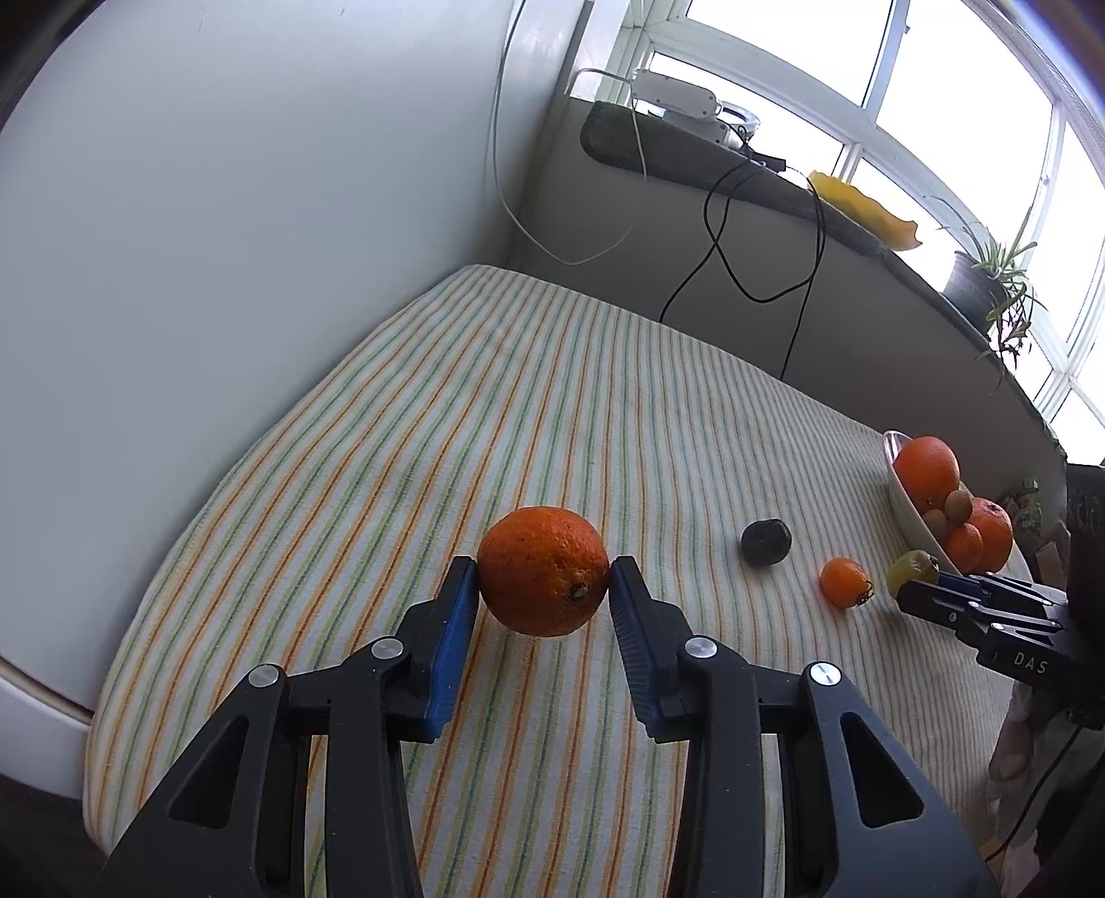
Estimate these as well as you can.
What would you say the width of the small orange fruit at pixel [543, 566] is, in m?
The true width of the small orange fruit at pixel [543, 566] is 0.036 m.
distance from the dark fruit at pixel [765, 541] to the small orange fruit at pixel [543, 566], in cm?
Between the dark fruit at pixel [765, 541] and the small orange fruit at pixel [543, 566], the distance is 12.7 cm.
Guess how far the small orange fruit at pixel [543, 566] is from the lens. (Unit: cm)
The distance between the lens and the small orange fruit at pixel [543, 566] is 10.7 cm.
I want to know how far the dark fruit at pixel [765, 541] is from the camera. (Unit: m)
The estimated depth of the dark fruit at pixel [765, 541] from the camera is 0.178 m.
